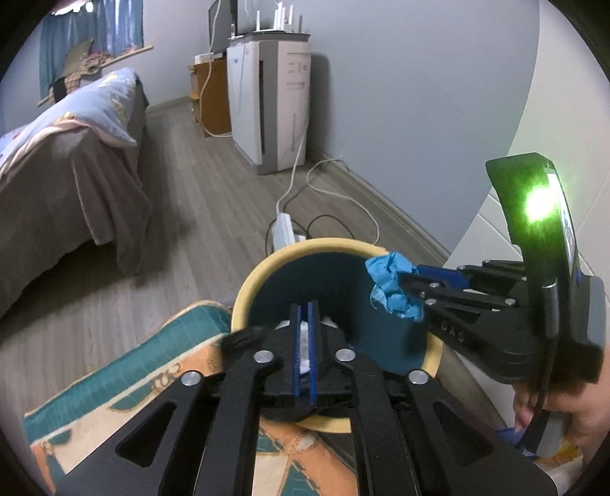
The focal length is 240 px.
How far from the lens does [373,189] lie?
0.788m

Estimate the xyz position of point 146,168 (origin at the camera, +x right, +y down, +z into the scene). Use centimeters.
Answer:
(-86.1, -45.3, 100.2)

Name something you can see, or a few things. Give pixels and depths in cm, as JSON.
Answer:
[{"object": "round bin", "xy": [266, 263], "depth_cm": 30.6}, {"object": "patterned rug", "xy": [126, 377], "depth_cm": 19.7}, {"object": "air purifier", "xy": [270, 102], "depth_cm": 72.8}]

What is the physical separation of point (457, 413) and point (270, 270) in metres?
0.278

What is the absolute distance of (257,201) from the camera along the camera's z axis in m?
0.818

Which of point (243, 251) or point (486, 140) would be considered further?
point (243, 251)

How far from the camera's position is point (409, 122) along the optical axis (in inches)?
21.47

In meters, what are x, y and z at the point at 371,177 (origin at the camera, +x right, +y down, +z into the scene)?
(0.233, -0.262, 0.781)

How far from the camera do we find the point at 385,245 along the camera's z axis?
71.1cm

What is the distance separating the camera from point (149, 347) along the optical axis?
9.02 inches

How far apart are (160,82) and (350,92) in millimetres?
2641

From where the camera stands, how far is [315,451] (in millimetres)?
180

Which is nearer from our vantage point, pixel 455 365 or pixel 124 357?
pixel 124 357

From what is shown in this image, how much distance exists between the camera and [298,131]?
87.6cm

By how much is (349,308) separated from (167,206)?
768 mm

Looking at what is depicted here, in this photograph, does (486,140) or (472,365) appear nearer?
(486,140)

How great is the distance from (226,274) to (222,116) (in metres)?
1.098

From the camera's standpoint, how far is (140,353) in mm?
221
